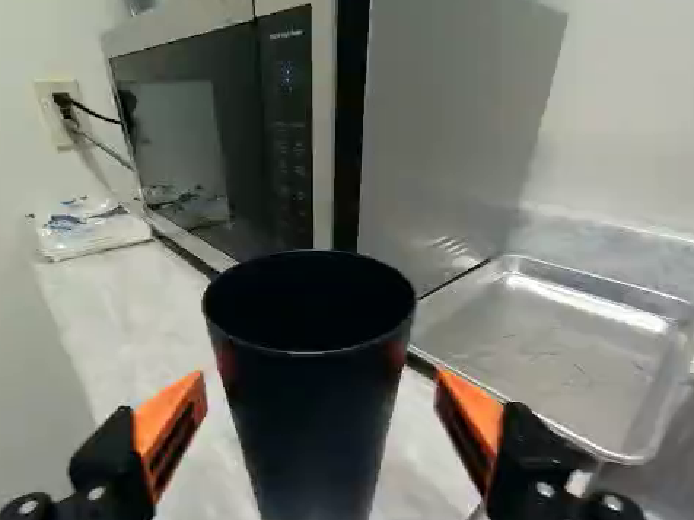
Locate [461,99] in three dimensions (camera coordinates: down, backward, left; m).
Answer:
(-0.143, -0.345, -0.103)

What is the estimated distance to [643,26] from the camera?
1.483 feet

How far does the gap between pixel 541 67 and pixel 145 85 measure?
483 millimetres

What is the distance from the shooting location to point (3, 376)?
0.606 metres

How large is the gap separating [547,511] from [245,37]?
0.343 metres

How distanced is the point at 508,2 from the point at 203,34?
276 mm

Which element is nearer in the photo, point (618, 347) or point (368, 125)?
point (368, 125)

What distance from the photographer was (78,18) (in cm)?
57.9

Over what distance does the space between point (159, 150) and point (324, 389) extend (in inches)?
19.54

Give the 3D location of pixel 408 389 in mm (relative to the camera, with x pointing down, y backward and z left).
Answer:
(122, -316, -58)

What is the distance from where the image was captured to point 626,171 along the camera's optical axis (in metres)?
0.491

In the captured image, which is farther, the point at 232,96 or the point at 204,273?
the point at 204,273

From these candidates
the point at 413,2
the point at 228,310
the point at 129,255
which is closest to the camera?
the point at 228,310

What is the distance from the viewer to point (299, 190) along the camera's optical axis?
292 millimetres

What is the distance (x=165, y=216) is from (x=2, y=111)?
30.4 cm

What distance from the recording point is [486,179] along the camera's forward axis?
437mm

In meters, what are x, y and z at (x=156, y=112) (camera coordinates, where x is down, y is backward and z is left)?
(-0.188, -0.454, 0.245)

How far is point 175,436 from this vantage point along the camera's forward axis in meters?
0.135

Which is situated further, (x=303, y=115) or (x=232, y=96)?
(x=232, y=96)

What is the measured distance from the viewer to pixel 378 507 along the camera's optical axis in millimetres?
212

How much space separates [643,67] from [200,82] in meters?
0.508

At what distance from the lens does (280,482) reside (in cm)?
13.8

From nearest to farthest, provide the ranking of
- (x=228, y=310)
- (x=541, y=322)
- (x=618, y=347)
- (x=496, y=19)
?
(x=228, y=310) < (x=496, y=19) < (x=618, y=347) < (x=541, y=322)
